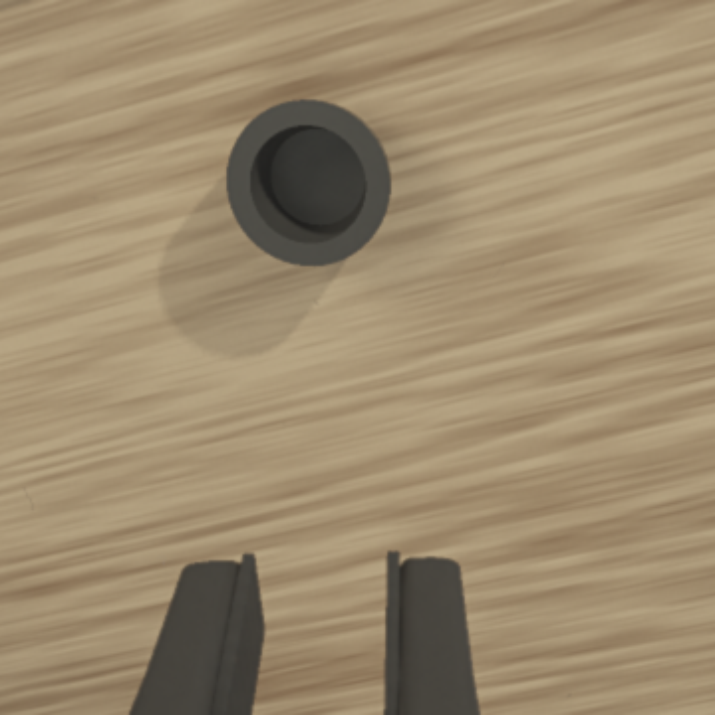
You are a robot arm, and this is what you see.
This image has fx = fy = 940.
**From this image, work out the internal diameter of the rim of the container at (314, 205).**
About 2.4 cm

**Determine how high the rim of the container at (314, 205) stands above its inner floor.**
About 1.4 cm

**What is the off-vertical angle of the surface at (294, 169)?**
About 90 degrees

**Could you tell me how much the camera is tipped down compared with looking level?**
About 72 degrees

